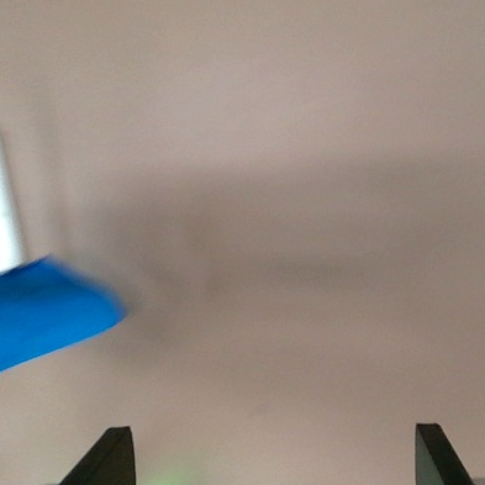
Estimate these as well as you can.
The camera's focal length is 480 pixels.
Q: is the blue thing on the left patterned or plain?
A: Plain solid blue
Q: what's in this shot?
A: A blurry view of a pale beige surface with soft shadows, a bright blue object and a whitish one at the left edge, and two dark gripper tips at the bottom.
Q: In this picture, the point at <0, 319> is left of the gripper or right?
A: left
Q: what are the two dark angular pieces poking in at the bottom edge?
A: They're the tips of the gripper's fingers.
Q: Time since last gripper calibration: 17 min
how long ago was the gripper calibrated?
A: 17 min
